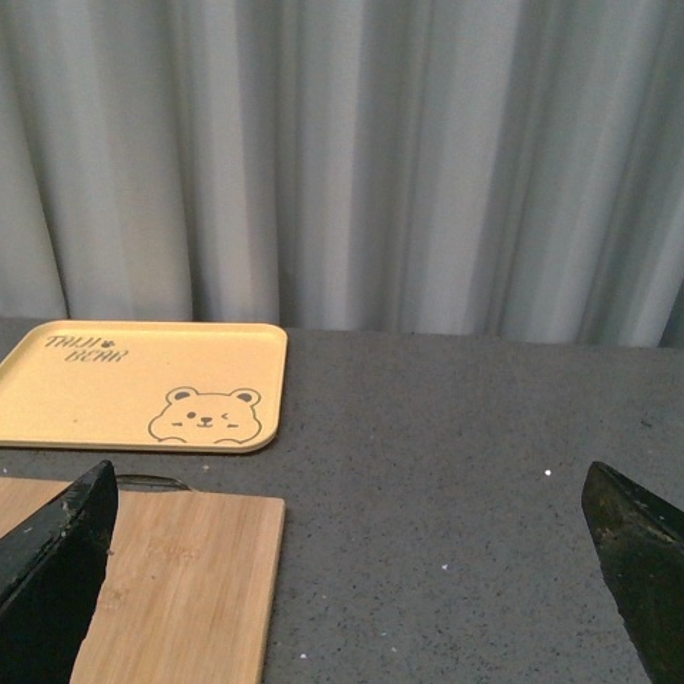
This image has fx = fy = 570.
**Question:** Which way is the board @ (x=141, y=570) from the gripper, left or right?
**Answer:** Left.

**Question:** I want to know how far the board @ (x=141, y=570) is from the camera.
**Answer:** About 38.0 cm.

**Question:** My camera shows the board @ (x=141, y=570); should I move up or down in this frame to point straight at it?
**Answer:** Down.

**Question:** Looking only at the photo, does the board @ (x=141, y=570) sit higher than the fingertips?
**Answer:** No.

